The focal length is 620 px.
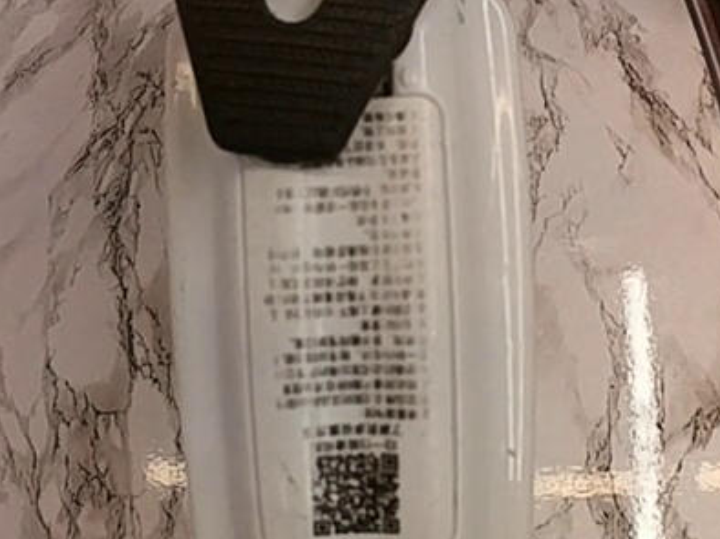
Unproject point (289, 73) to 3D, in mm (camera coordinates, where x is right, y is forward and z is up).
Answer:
(-7, 63, 21)

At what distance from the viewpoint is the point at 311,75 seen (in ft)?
0.209

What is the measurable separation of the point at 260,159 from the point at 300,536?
0.047 metres

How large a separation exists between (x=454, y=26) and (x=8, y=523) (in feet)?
1.023

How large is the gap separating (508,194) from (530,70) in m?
0.269

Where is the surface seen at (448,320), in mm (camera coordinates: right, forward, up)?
(11, 74, -6)

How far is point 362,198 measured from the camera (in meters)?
0.074

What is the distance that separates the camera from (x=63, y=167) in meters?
0.328

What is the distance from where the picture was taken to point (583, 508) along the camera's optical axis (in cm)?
24.0

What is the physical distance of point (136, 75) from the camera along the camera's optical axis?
13.52 inches

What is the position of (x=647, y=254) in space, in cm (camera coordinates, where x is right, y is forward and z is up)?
(13.8, 27.4, 0.8)

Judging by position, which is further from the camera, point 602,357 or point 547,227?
point 547,227

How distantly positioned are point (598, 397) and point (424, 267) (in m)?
0.214

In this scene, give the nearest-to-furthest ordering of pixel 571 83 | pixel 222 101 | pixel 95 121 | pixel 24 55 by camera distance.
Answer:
pixel 222 101 < pixel 571 83 < pixel 95 121 < pixel 24 55

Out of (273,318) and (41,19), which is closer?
(273,318)

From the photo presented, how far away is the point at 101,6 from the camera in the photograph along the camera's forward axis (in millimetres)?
370

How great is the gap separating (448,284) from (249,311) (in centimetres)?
2.4

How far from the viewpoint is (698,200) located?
281 mm

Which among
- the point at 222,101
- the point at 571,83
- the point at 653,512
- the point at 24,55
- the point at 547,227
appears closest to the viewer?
the point at 222,101

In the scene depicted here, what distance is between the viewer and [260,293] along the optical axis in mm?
74

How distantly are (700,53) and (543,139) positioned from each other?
0.405 feet

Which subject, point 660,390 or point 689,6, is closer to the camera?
point 660,390

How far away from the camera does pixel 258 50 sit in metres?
0.062
